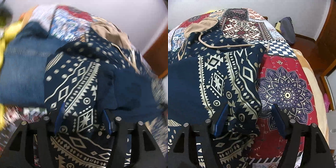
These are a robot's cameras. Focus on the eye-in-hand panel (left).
<question>So how far away from us is the folded blue garment @ column 22, row 77 in this picture?
Options: 13 millimetres | 58 millimetres | 122 millimetres | 28 millimetres</question>
<answer>122 millimetres</answer>
<question>Please give distance of the surface at column 44, row 31 from the hoodie @ column 79, row 82.
Options: 384 millimetres | 221 millimetres | 667 millimetres</question>
<answer>221 millimetres</answer>
<question>What's the range from the camera to the hoodie @ column 79, row 82?
Options: 291 millimetres | 140 millimetres</question>
<answer>140 millimetres</answer>
<question>Distance to the surface at column 59, row 34 exceeds distance to the surface at column 44, row 31 by how much?
Options: 227 millimetres | 72 millimetres | 127 millimetres</question>
<answer>72 millimetres</answer>
<question>Any idea how far the folded blue garment @ column 22, row 77 is from the surface at column 34, row 114?
Options: 296 millimetres | 150 millimetres | 76 millimetres | 39 millimetres</question>
<answer>76 millimetres</answer>
<question>Given the surface at column 33, row 63 and the surface at column 34, row 114, return the one farther from the camera.
Options: the surface at column 34, row 114 | the surface at column 33, row 63</question>
<answer>the surface at column 33, row 63</answer>
<question>how far behind the surface at column 85, row 123, depth-wise, is the surface at column 87, row 68?
Options: 56 millimetres | 97 millimetres | 169 millimetres</question>
<answer>56 millimetres</answer>
